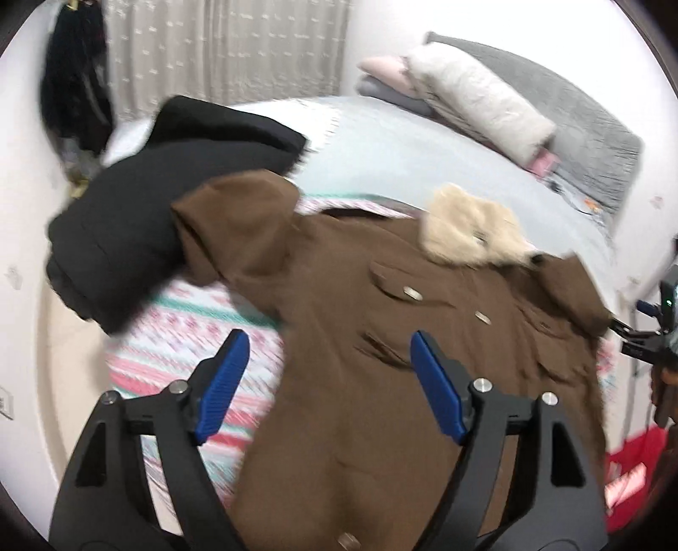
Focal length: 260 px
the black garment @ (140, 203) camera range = 276 millimetres
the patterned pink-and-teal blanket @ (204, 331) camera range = 271 millimetres
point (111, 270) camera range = 210 millimetres
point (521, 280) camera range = 355 millimetres
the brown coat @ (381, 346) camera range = 270 millimetres
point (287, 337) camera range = 251 millimetres
